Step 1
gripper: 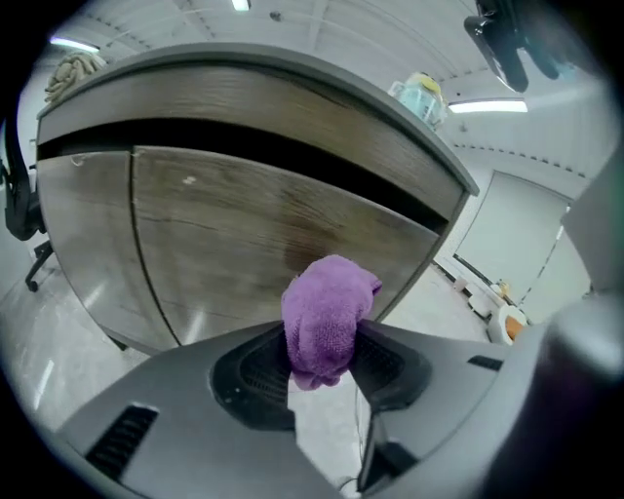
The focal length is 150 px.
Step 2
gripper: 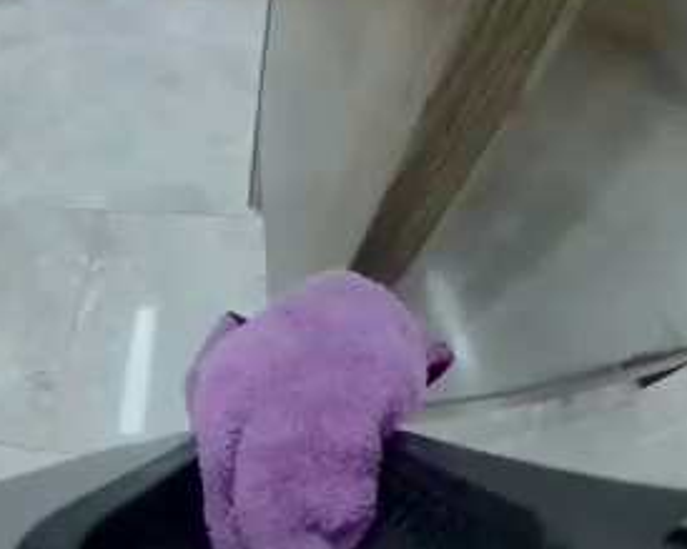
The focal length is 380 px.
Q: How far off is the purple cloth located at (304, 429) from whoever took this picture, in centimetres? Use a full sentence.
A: The depth of the purple cloth located at (304, 429) is 8.7 centimeters.
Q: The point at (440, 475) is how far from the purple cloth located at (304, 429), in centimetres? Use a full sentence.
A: Measured in 3D, the distance from the purple cloth located at (304, 429) to the point at (440, 475) is 3.2 centimeters.
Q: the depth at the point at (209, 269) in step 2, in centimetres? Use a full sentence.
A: From where the picture was taken, the point at (209, 269) in step 2 is about 57.0 centimeters away.
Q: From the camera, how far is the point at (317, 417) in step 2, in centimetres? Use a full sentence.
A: The range from the camera to the point at (317, 417) in step 2 is 8.8 centimeters.
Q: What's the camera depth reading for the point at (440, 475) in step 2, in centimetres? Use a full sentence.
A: Seen from the camera, the point at (440, 475) in step 2 lies at a depth of 8.0 centimeters.
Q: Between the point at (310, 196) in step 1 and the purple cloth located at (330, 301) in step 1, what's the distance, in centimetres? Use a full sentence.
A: Going straight from the point at (310, 196) in step 1 to the purple cloth located at (330, 301) in step 1 covers 8.7 centimeters.
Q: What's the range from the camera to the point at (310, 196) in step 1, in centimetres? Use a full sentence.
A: In camera coordinates, the point at (310, 196) in step 1 has a depth of 12.1 centimeters.
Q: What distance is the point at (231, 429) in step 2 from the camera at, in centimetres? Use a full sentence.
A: In camera coordinates, the point at (231, 429) in step 2 has a depth of 8.9 centimeters.
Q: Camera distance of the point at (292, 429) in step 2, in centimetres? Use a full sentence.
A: Looking through the camera, the point at (292, 429) in step 2 is about 8.7 centimeters away.
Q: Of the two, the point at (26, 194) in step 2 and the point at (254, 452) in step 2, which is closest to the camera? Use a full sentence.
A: Of the point at (26, 194) in step 2 and the point at (254, 452) in step 2, the one in front from the camera's view is the point at (254, 452) in step 2.
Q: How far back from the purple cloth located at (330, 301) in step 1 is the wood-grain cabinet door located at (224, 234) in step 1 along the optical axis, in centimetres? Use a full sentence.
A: Depth-wise, the wood-grain cabinet door located at (224, 234) in step 1 exceeds the purple cloth located at (330, 301) in step 1 by 5.2 centimeters.
